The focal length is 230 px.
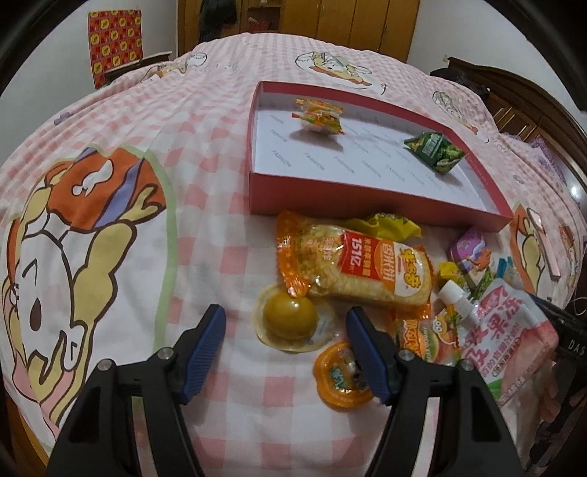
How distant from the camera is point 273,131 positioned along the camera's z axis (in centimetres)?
18.9

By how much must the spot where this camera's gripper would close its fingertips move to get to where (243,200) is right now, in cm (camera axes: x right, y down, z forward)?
(-2.7, -6.8, 1.4)

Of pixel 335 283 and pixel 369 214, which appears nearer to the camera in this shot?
pixel 335 283

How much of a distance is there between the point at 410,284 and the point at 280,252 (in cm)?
7.6

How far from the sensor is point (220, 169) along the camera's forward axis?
6.08 inches

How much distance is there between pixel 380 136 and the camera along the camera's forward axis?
8.56 inches

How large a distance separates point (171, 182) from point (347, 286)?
13.7 centimetres

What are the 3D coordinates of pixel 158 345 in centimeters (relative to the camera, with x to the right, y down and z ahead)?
(-6.6, 4.9, 9.7)

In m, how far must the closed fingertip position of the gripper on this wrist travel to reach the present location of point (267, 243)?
0.04

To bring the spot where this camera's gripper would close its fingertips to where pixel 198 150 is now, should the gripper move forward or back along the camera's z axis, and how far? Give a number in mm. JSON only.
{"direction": "forward", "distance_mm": 27}

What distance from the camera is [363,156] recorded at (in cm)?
18.7

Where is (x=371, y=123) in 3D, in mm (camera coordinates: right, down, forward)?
(108, -158, 232)

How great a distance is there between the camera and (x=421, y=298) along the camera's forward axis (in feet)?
0.36

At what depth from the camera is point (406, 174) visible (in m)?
0.18

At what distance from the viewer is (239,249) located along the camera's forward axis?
0.13 m

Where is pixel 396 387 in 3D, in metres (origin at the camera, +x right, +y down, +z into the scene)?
(0.038, 0.046, 0.059)

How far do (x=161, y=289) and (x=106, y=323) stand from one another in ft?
0.14

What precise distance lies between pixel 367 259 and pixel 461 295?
7.4cm

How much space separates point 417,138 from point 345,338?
0.23 m

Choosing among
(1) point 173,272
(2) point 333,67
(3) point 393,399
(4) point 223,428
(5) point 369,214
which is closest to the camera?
(3) point 393,399

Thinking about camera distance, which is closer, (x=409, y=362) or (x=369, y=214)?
(x=409, y=362)

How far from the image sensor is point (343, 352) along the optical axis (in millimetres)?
104

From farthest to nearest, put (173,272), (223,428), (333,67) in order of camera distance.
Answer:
(333,67) → (173,272) → (223,428)

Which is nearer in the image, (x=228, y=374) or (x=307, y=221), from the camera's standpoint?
(x=228, y=374)

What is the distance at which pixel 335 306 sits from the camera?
119mm

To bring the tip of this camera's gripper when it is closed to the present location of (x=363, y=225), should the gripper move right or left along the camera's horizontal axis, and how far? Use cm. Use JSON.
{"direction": "right", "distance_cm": 4.6}

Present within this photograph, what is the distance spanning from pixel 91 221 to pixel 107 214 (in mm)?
15
